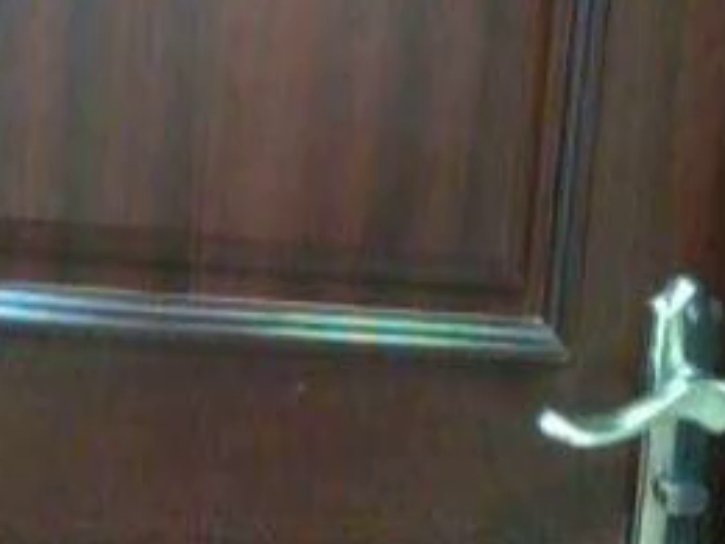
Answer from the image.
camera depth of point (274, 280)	50.0 cm
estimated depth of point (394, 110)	50.2 cm
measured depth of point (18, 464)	48.5 cm
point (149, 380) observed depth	49.2 cm
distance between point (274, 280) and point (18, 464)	16.1 cm
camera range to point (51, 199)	47.6 cm
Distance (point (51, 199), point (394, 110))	18.9 cm
